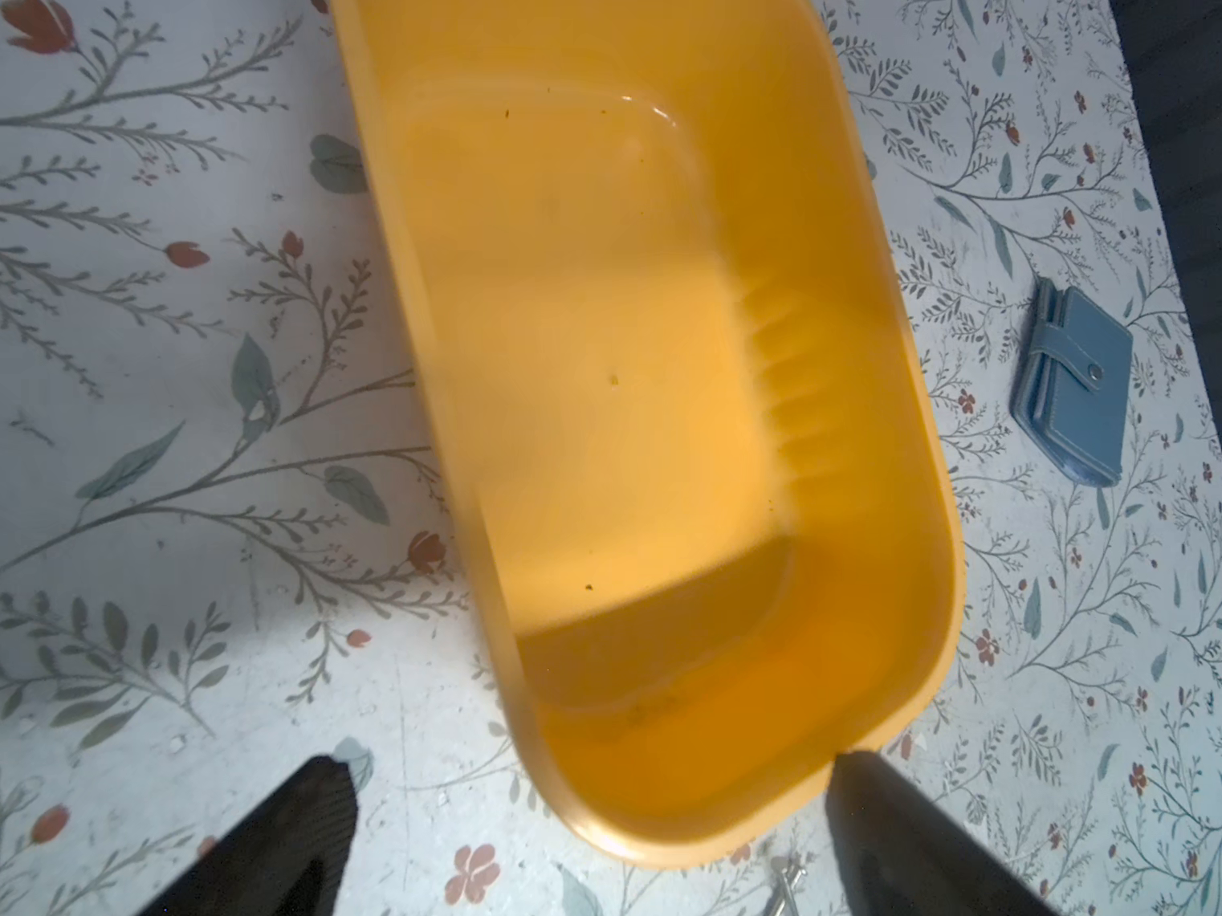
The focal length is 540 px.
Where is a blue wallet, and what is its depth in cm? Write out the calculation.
Position in the image: (1076, 369)
Edge pixels: (1063, 471), (1081, 291)
Size in the image = √((1081 - 1063)² + (471 - 291)²) = 181 px
Real size ≈ 11.0 cm
Depth = focal length × real size / size in the image = 540 × 11.0 / 181 = 32.8 cm
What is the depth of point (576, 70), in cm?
20.2
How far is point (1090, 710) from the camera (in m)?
0.323
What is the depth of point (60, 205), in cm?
14.3
